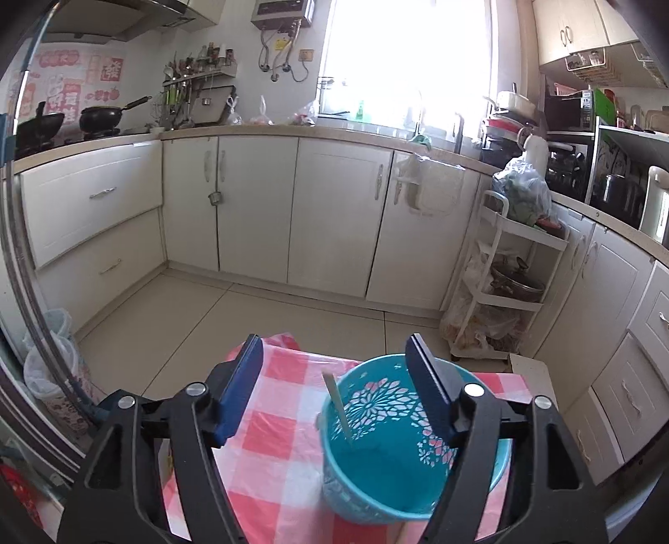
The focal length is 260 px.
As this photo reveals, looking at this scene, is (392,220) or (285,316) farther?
(285,316)

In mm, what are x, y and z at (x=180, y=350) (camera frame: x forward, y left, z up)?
(838, 591, -305)

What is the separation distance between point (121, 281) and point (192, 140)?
2.456 ft

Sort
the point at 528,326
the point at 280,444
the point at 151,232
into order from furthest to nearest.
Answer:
the point at 151,232, the point at 528,326, the point at 280,444

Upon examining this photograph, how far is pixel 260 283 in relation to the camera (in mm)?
1253

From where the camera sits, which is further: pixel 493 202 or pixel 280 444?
pixel 493 202

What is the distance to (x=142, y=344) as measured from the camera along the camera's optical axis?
80.7 centimetres

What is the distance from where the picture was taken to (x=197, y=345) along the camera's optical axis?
2.906ft

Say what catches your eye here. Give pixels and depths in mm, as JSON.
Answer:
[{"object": "white tiered cart", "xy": [502, 293], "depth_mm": 818}, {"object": "checked tablecloth", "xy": [272, 460], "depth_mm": 223}, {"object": "blue basket", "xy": [376, 473], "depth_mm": 212}]

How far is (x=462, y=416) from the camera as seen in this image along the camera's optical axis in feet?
0.21

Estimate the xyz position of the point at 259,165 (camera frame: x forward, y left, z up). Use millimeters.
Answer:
(981, 304, 441)

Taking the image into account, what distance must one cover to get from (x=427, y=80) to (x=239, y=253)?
4.946 ft

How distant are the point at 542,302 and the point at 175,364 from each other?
4.797ft

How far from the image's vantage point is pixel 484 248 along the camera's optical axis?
0.83 meters

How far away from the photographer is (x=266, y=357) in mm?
360

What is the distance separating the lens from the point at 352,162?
93.5cm

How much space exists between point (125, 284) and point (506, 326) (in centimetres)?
178.5

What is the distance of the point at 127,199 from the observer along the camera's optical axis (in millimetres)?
840
